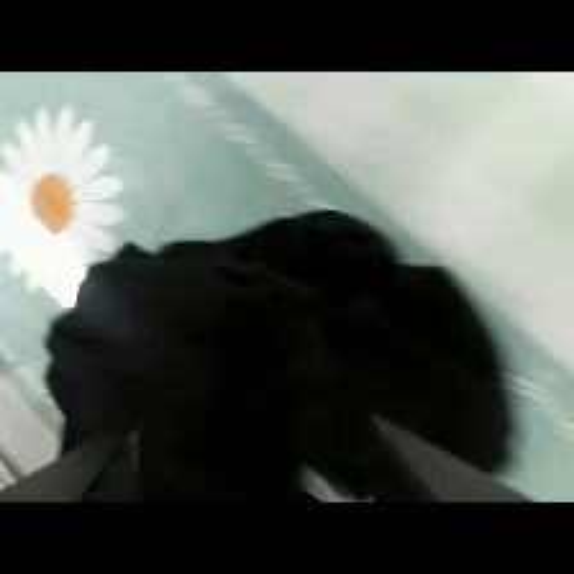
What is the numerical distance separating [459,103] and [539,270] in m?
0.085

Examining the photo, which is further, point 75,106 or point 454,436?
point 75,106

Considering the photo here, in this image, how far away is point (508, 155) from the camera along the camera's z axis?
26.5 centimetres

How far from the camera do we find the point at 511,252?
0.272 metres

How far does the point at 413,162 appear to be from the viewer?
0.932 feet

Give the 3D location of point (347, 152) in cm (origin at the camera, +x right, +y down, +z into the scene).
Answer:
(5.0, -8.5, 29.8)

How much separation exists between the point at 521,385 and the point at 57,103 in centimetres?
32.5

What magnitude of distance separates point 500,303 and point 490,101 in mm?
92

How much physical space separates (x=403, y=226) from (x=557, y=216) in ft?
0.220

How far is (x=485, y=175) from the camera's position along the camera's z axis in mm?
270

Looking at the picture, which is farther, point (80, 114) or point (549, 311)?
point (80, 114)

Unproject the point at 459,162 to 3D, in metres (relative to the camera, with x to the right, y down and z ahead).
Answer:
(0.098, -0.073, 0.275)

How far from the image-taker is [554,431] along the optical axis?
27.8 centimetres

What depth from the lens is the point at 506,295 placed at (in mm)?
278

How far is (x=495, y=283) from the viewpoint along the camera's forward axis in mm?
278

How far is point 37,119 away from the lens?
0.395 m

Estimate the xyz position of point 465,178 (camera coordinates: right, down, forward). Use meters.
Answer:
(0.101, -0.066, 0.274)

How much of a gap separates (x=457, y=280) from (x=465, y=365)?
41 millimetres

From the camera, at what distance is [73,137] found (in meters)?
0.383

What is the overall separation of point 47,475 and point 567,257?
23.4cm
